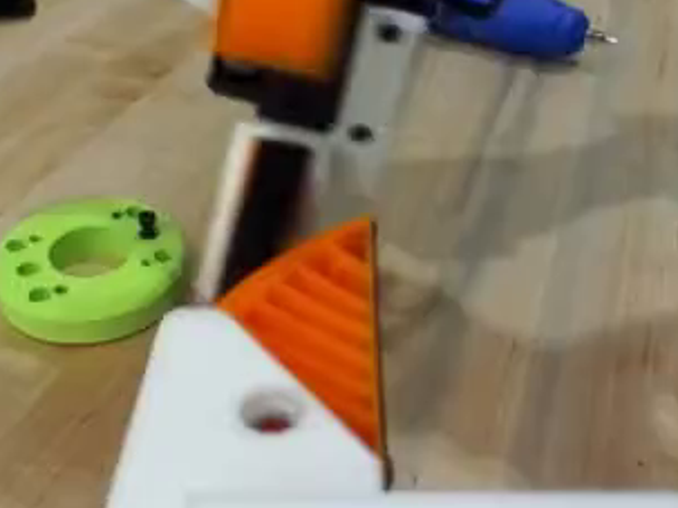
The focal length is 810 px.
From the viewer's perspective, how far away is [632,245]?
45.2 centimetres

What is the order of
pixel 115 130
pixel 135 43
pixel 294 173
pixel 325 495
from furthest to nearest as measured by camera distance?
pixel 135 43
pixel 115 130
pixel 294 173
pixel 325 495

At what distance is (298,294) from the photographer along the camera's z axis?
0.168m

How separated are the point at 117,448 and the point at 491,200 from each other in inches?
9.92

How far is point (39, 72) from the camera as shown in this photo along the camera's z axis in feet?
1.814

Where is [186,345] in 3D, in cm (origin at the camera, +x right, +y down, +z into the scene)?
(-2.7, 1.6, 15.1)

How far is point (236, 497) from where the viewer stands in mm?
112

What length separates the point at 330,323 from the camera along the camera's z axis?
0.161 metres

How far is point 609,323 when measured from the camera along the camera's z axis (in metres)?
0.402

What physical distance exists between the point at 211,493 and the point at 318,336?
4.4cm

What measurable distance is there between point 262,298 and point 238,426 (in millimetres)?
38

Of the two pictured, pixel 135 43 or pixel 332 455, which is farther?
pixel 135 43

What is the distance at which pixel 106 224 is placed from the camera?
15.95 inches

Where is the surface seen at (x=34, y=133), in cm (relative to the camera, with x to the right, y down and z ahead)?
(-18.3, -7.3, 49.9)

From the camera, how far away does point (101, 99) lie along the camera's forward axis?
0.533 meters

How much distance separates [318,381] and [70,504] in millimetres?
203

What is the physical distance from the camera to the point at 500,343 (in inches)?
15.24

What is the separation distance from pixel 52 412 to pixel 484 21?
0.418 m

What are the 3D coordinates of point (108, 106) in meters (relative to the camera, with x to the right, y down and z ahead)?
(-0.147, -0.095, 0.526)

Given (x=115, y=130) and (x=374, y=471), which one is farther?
(x=115, y=130)

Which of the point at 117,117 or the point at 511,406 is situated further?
the point at 117,117

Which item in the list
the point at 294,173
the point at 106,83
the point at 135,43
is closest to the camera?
the point at 294,173

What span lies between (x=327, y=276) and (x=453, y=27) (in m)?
0.490
